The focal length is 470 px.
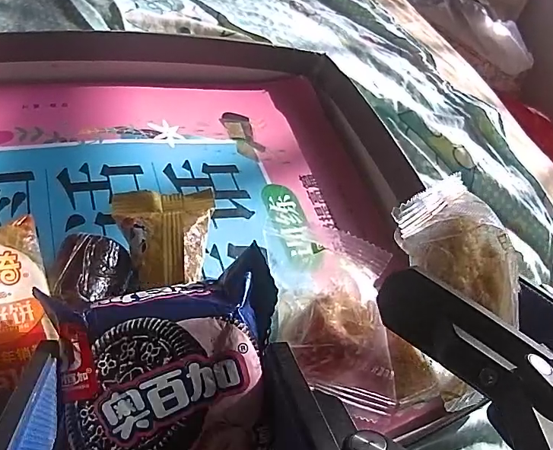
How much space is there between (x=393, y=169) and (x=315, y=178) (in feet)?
0.149

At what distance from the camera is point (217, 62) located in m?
0.269

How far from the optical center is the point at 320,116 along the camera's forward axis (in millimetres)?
286

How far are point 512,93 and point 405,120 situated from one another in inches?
50.51

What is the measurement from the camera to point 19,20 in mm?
264

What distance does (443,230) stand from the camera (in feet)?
0.456

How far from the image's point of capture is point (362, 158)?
27.1 centimetres

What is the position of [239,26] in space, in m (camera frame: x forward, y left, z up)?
(0.360, 0.024, 0.161)

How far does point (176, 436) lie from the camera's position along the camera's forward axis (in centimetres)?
10.2

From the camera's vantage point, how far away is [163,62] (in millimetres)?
254

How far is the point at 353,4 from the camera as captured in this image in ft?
1.622

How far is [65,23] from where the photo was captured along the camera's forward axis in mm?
276

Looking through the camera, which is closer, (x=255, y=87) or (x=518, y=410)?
(x=518, y=410)

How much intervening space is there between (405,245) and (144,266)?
8.3cm

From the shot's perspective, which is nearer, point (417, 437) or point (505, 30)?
point (417, 437)

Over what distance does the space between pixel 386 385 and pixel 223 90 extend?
0.191 metres

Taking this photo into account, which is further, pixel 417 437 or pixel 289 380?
pixel 417 437

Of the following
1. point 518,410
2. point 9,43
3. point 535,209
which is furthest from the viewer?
point 535,209

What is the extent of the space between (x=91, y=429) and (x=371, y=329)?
0.351 ft

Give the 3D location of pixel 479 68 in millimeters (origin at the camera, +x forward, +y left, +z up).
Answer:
(1274, -634, 459)

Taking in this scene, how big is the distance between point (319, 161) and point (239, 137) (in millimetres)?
47

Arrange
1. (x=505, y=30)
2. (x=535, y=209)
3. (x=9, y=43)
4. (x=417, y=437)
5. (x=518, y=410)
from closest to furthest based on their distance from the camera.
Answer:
(x=518, y=410) → (x=417, y=437) → (x=9, y=43) → (x=535, y=209) → (x=505, y=30)

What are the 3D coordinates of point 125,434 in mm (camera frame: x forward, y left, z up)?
(99, 34, -50)
